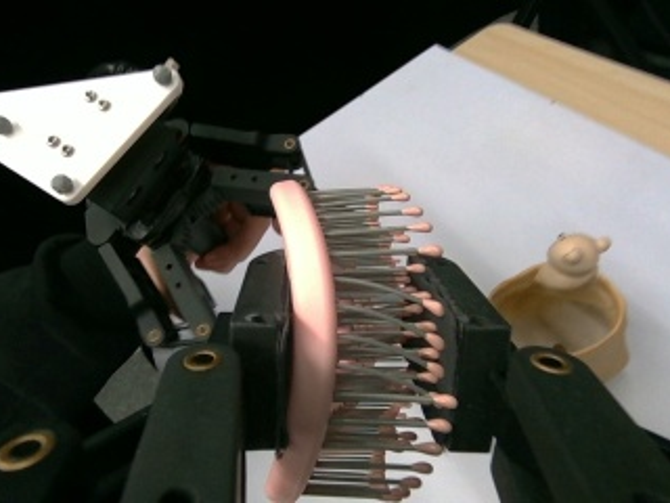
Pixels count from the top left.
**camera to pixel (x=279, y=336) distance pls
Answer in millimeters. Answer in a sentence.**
It's roughly 73 mm from the lens.

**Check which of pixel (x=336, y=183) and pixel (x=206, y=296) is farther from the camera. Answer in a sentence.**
Pixel (x=336, y=183) lies farther out.

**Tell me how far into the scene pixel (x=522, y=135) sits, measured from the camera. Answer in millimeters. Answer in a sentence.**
The camera is 480 mm from pixel (x=522, y=135).

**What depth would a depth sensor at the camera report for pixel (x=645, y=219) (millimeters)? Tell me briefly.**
Close to 383 mm.

